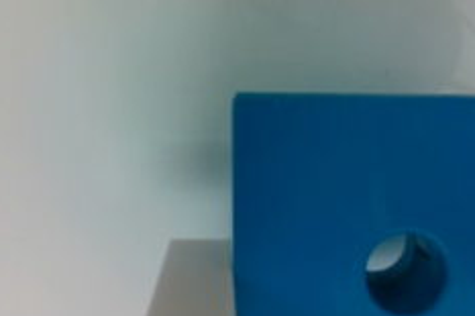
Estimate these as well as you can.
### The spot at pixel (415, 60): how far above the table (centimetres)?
Its height is 0.0 cm.

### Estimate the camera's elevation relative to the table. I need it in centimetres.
It's 17.5 cm up.

